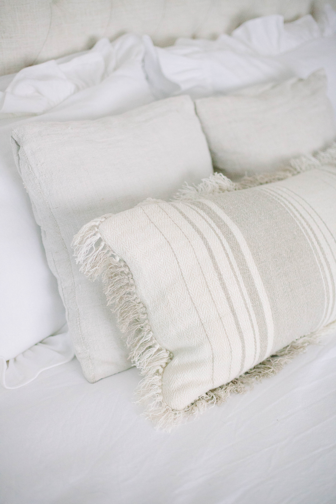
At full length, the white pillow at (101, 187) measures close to 460 mm.
